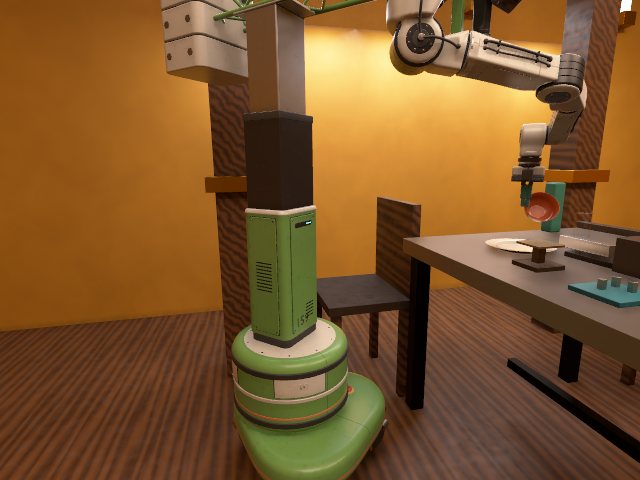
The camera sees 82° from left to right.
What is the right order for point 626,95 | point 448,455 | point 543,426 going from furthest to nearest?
point 626,95 → point 543,426 → point 448,455

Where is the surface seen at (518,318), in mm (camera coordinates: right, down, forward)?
(1383, 547, 2586)

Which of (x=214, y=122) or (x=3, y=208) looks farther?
(x=3, y=208)

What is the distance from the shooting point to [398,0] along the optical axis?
2.719ft

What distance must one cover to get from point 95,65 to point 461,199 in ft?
9.111

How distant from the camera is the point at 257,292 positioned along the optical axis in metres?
1.179

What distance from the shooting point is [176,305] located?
270.0cm

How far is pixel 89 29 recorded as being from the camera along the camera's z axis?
225.4 centimetres

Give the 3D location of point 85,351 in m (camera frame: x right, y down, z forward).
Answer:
(-1.385, 0.659, 2.192)

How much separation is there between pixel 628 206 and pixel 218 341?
12.631 feet

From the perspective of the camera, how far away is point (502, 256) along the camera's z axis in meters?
1.253

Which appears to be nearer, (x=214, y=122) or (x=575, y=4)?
(x=214, y=122)

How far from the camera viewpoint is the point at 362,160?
2.811 metres

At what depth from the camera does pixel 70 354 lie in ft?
7.084

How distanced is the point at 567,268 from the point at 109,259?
2603 mm

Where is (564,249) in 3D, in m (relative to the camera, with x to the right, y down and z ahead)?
(0.884, 0.034, 1.342)

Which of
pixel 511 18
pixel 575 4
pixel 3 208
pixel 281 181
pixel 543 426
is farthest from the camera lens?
pixel 511 18

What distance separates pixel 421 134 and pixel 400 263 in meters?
1.552

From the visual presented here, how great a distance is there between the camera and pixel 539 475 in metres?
1.295

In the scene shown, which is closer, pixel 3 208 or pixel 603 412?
pixel 603 412

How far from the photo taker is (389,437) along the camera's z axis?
4.859 ft

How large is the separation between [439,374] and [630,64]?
10.745 ft

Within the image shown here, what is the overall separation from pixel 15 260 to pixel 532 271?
9.548ft
